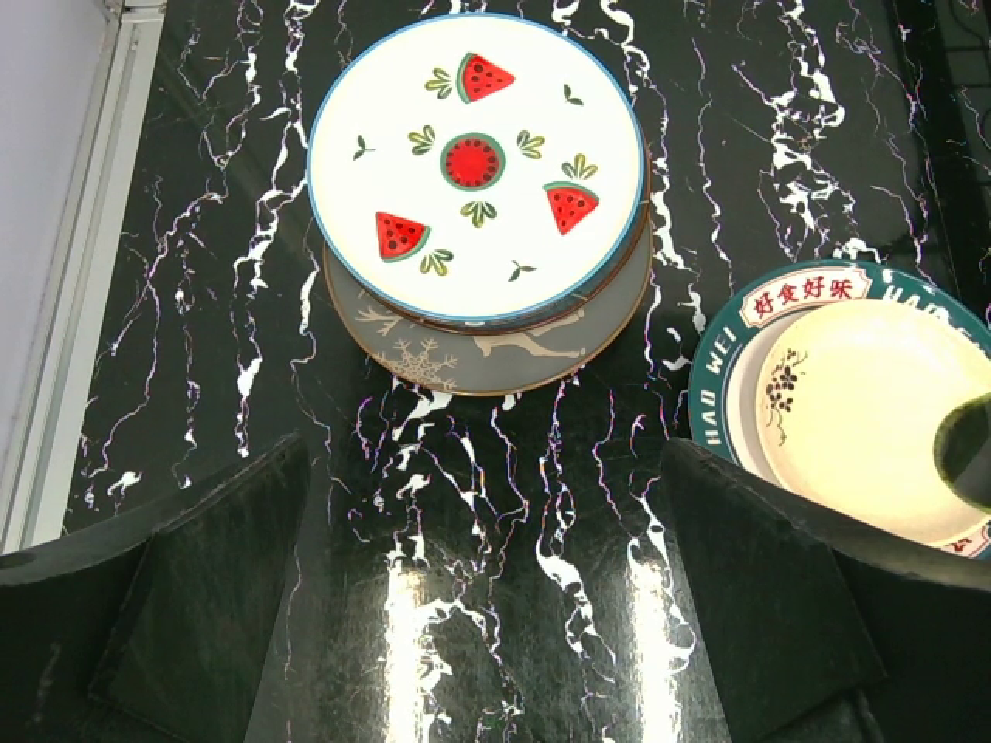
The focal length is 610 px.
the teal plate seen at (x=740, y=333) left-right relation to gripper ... Right
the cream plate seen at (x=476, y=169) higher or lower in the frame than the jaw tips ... Higher
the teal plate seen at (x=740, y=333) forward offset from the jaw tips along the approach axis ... 7.4 inches
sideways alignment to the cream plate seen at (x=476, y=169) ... Left 0.5 inches
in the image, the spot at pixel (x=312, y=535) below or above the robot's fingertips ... Below
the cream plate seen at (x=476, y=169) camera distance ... 15.0 inches
